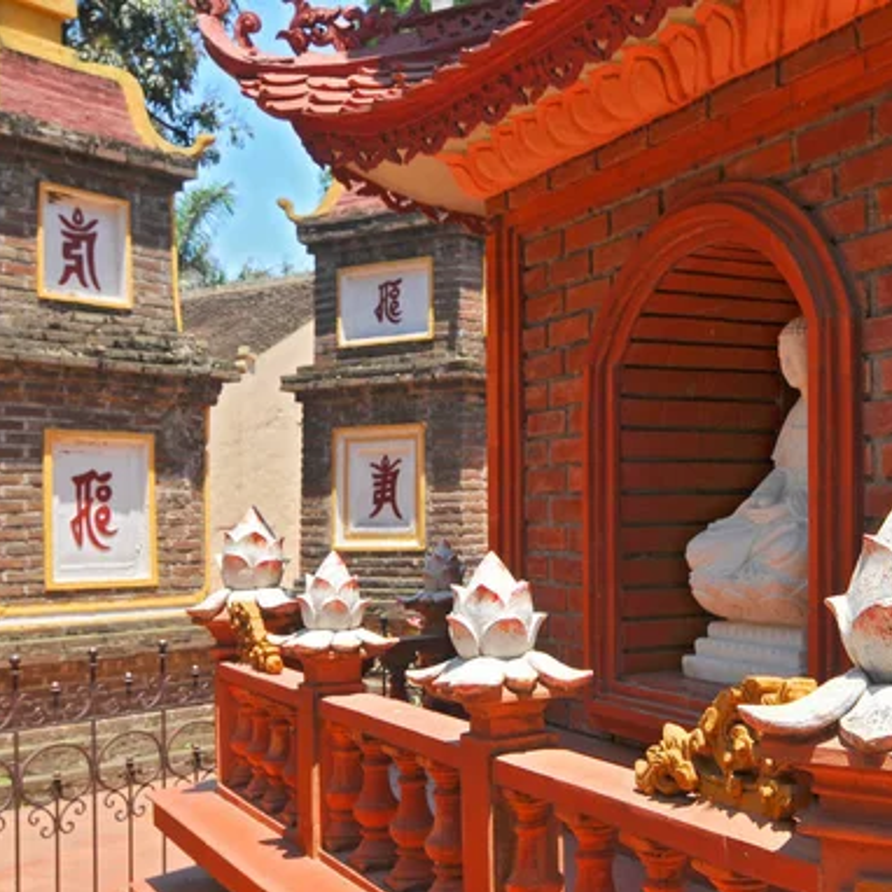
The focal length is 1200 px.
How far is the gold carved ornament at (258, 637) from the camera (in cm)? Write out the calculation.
Edges: (244, 599), (265, 673)
Real size ≈ 34.4 cm
Size in the image = √((265 - 244)² + (673 - 599)²) = 77 px
Depth = focal length × real size / size in the image = 1200 × 34.4 / 77 = 536.1 cm
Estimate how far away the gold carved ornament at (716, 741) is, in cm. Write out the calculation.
Edges: (634, 786), (807, 786)
Real size ≈ 36.4 cm
Size in the image = 807 - 634 = 173 px
Depth = focal length × real size / size in the image = 1200 × 36.4 / 173 = 252.5 cm
